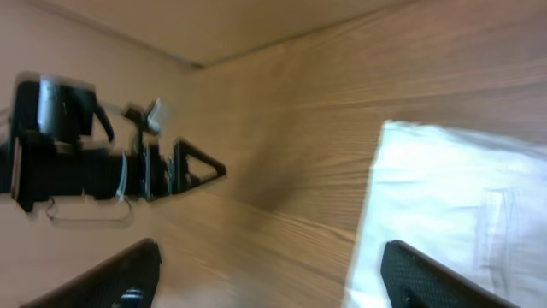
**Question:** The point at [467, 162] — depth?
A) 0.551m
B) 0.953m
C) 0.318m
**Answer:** C)

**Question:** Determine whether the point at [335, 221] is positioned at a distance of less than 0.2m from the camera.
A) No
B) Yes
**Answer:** A)

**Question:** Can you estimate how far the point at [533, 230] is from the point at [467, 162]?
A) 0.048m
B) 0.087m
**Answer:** B)

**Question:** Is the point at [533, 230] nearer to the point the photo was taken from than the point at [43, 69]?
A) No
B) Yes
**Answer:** B)

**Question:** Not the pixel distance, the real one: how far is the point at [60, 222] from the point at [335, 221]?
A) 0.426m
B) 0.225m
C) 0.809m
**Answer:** C)

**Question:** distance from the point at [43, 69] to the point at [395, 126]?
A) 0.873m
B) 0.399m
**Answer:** A)

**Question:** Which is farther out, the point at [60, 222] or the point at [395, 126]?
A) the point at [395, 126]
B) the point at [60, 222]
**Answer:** B)

